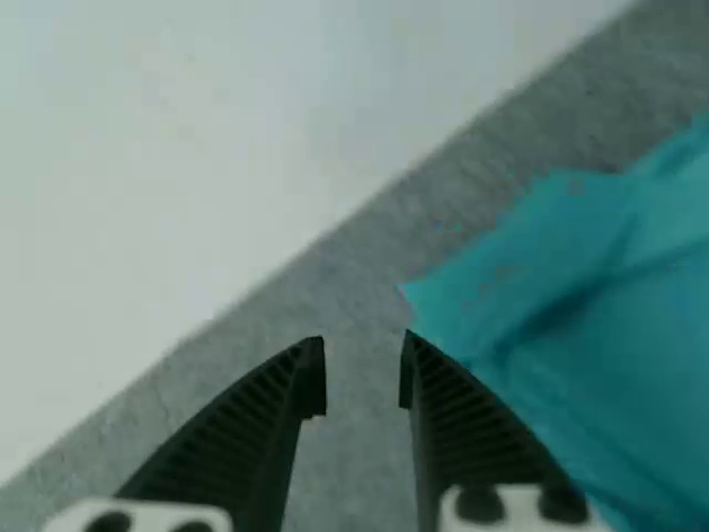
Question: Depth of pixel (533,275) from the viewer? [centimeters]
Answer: Estimated at 26.2 centimeters.

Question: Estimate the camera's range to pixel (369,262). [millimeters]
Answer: Somewhere near 319 millimeters.

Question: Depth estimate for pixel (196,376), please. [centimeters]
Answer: That's 34.9 centimeters.

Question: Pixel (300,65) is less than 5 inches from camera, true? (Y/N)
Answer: N

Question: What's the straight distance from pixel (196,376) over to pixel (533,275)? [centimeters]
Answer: Looks like 23.2 centimeters.

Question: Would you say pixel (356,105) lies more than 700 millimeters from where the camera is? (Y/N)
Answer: N

